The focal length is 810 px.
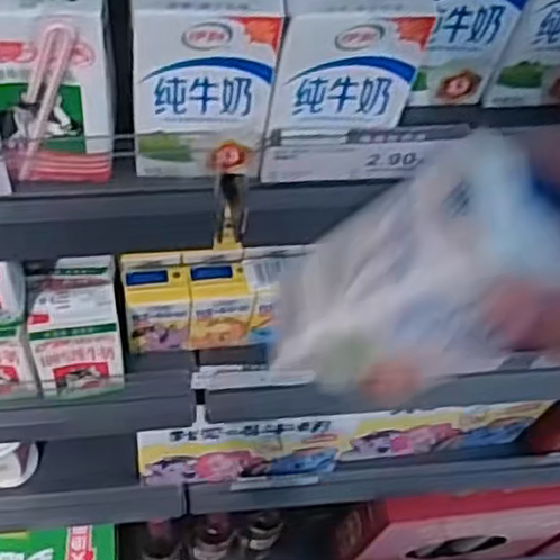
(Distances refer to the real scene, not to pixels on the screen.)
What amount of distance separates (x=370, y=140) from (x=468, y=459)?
671 millimetres

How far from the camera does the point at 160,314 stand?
619 millimetres

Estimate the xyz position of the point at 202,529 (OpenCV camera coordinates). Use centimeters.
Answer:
(-10.3, 33.1, 106.2)

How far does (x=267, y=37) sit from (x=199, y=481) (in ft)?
2.149

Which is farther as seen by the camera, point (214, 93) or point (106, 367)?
point (106, 367)

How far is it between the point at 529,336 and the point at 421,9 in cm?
15.9

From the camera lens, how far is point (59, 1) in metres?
0.333

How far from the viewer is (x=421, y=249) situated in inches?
10.33

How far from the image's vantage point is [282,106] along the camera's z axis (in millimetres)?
394

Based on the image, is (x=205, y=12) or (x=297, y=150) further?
(x=297, y=150)

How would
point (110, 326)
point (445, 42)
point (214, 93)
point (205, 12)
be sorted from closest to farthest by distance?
1. point (205, 12)
2. point (214, 93)
3. point (445, 42)
4. point (110, 326)

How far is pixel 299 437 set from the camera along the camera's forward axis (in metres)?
0.832

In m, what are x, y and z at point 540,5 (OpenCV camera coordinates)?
(0.129, -0.138, 0.424)

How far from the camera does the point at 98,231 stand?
59.9cm

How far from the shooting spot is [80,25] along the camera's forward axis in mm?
335

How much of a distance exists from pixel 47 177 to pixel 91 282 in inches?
7.72

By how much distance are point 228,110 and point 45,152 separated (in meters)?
0.093

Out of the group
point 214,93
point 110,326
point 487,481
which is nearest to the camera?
point 214,93

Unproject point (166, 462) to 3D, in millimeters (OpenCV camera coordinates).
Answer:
(-123, 199, 868)

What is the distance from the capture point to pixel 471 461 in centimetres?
99.2

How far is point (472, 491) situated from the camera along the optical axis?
102.4cm

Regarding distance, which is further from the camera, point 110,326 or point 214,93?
point 110,326

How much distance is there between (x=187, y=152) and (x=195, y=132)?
0.048ft
